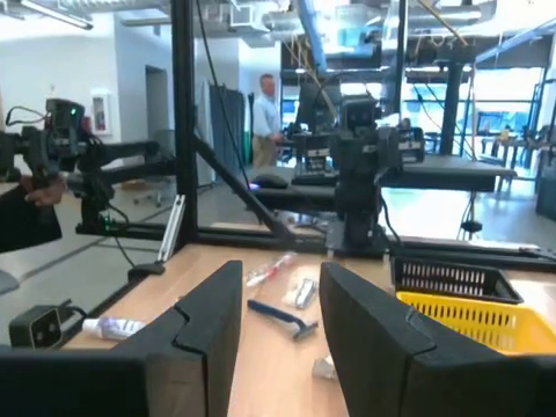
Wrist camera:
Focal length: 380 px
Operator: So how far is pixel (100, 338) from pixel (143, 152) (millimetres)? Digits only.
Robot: 525
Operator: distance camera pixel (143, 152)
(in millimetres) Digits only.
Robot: 871
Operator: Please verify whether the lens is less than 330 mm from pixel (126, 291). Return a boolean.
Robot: False
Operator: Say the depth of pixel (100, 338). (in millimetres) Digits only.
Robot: 449
